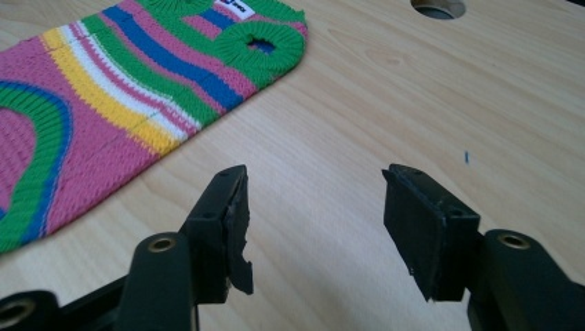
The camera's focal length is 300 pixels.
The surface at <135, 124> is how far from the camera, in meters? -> 0.192 m
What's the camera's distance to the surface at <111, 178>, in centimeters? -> 17.1 cm
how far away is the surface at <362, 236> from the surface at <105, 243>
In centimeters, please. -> 13.4 cm
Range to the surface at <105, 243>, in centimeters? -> 15.5 cm
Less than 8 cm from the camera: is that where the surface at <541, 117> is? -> Nope
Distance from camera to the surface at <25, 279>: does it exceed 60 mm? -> Yep
